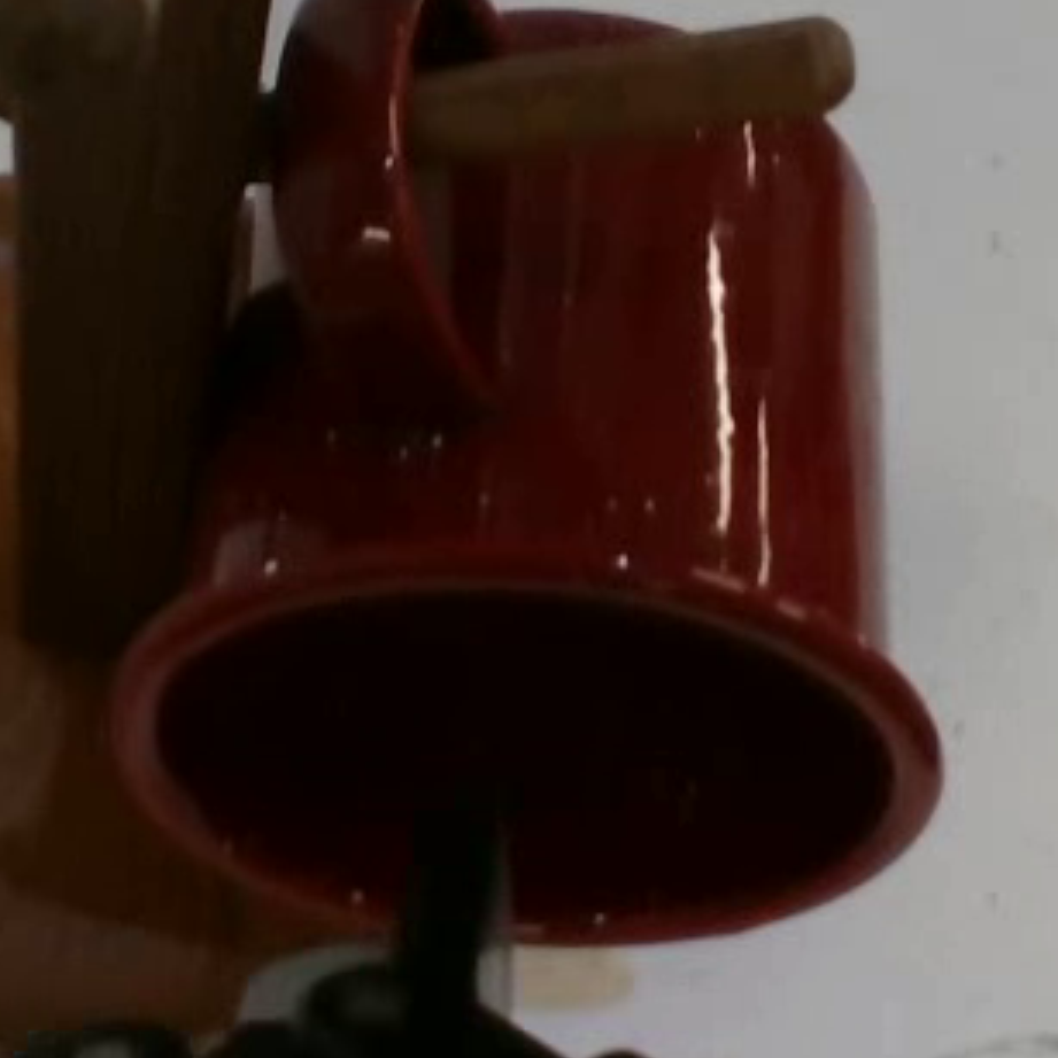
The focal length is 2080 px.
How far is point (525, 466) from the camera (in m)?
0.220
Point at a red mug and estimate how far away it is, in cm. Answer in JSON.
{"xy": [535, 529], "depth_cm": 21.6}
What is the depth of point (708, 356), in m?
0.233
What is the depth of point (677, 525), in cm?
22.0
